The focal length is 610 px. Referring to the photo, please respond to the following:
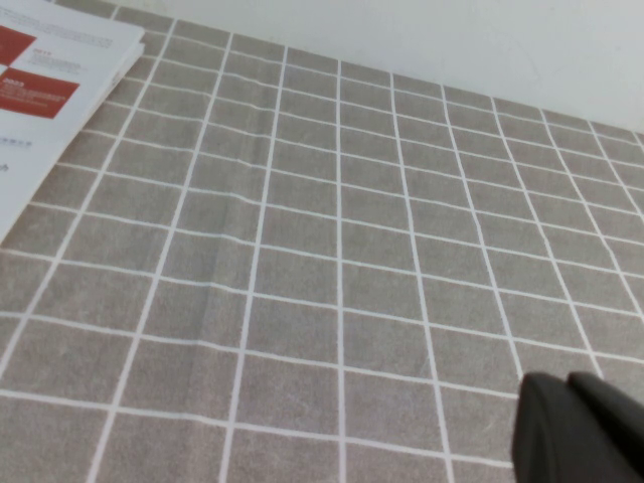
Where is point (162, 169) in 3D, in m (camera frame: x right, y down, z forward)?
(-0.097, -0.052, 0.376)

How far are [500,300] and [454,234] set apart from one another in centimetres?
5.8

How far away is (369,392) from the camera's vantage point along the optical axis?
0.957 ft

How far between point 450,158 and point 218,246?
0.219 metres

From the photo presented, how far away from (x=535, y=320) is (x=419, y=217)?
3.90 inches

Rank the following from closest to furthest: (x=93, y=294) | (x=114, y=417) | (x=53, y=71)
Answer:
(x=114, y=417), (x=93, y=294), (x=53, y=71)

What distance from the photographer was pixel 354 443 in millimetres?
270

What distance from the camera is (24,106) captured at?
37.7 centimetres

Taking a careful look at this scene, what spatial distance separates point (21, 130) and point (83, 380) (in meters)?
0.176

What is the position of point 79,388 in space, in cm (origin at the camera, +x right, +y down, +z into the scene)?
(-10.0, 5.6, 25.6)

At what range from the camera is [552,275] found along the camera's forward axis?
15.64 inches

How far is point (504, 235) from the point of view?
416 mm

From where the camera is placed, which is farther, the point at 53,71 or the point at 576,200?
the point at 576,200

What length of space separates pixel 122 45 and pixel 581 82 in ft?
1.316

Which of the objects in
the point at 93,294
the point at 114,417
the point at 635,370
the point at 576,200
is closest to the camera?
the point at 114,417

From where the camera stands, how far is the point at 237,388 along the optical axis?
27.5 cm

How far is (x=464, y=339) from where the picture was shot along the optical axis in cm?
33.4

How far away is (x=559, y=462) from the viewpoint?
0.275ft

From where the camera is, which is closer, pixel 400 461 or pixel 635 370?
pixel 400 461

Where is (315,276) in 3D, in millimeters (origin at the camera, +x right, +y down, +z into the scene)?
(-3, 12, 341)

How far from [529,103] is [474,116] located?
80mm

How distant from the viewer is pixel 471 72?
56.0cm

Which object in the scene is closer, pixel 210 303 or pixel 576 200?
pixel 210 303
